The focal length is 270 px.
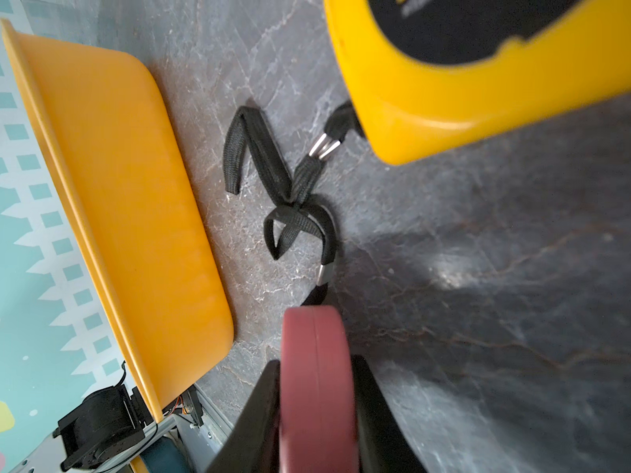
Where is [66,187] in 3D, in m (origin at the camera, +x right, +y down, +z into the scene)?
(-0.123, -0.023, 0.129)

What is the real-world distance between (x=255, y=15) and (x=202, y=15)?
0.138 ft

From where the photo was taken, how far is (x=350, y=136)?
8.6cm

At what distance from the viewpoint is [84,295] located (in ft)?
2.09

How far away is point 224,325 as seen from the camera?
0.632 ft

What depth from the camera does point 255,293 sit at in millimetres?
170

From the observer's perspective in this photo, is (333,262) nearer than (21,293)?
Yes

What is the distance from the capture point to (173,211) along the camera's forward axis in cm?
16.9

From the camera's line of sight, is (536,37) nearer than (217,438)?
Yes

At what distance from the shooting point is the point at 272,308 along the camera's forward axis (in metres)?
0.16

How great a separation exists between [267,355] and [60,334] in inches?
27.90

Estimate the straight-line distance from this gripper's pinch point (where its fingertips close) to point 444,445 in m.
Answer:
0.05

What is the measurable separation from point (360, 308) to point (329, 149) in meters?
0.06

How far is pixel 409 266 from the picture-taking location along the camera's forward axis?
86 mm

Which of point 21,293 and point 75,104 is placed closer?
point 75,104

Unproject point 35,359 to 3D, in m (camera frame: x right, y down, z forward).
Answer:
(-0.611, 0.251, 0.583)

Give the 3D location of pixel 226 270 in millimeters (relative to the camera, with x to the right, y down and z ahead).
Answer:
(-64, 23, 190)

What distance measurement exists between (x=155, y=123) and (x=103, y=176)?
4.6 cm

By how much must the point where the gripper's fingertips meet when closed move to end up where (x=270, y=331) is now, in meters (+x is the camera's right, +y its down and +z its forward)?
(-0.029, 0.008, 0.074)

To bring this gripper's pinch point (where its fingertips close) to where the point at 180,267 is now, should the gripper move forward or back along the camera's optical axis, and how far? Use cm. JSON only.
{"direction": "forward", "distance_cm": 7.3}

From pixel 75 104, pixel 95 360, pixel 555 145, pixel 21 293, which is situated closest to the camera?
pixel 555 145

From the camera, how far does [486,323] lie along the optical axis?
74 mm

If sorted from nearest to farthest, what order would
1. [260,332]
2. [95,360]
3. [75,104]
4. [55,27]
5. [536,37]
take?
[536,37] < [75,104] < [260,332] < [55,27] < [95,360]

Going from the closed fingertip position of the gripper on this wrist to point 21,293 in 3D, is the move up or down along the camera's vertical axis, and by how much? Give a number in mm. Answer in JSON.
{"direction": "down", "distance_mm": 66}

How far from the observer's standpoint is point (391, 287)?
93mm

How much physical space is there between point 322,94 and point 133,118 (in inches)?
5.12

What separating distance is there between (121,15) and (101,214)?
0.15 meters
